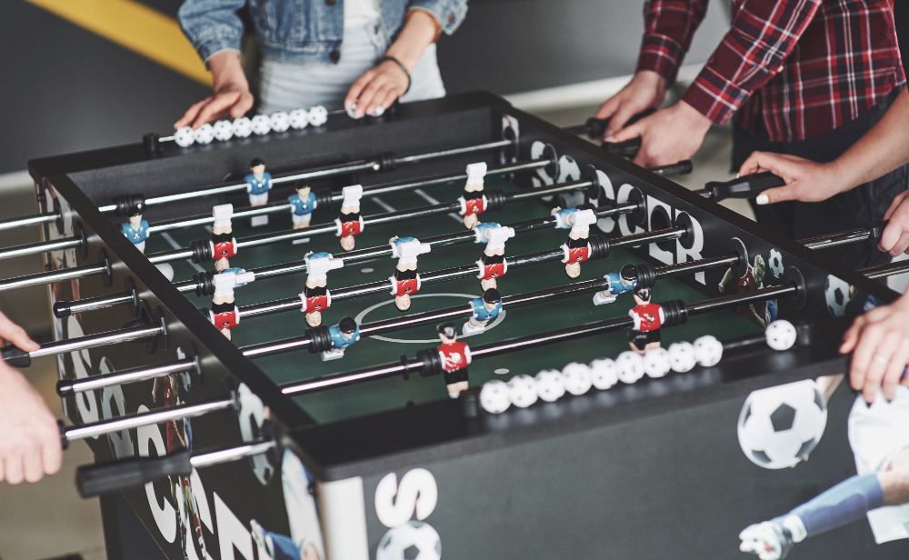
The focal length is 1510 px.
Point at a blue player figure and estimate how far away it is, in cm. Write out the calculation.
Pixel: (258, 188)
Endpoints: (257, 157), (259, 225)
Size in pixels = √((259 - 257)² + (225 - 157)²) = 68 px
Real size ≈ 11.5 cm
Depth = focal length × real size / size in pixels = 1510 × 11.5 / 68 = 255.4 cm
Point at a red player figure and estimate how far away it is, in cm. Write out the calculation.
Pixel: (405, 269)
Endpoints: (402, 310), (409, 237)
Size in pixels = √((409 - 402)² + (310 - 237)²) = 73 px
Real size ≈ 10.2 cm
Depth = focal length × real size / size in pixels = 1510 × 10.2 / 73 = 211.0 cm
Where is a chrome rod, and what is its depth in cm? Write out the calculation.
Pixel: (146, 419)
Endpoints: (63, 435), (232, 403)
Size in pixels = √((232 - 63)² + (435 - 403)²) = 172 px
Real size ≈ 19.9 cm
Depth = focal length × real size / size in pixels = 1510 × 19.9 / 172 = 174.7 cm
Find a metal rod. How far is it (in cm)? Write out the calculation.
Pixel: (528, 343)
Endpoints: (281, 390), (794, 288)
Size in pixels = √((794 - 281)² + (390 - 288)²) = 523 px
Real size ≈ 64.8 cm
Depth = focal length × real size / size in pixels = 1510 × 64.8 / 523 = 187.1 cm
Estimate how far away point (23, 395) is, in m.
1.775
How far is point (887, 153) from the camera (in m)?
2.380
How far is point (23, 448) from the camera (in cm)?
175.7
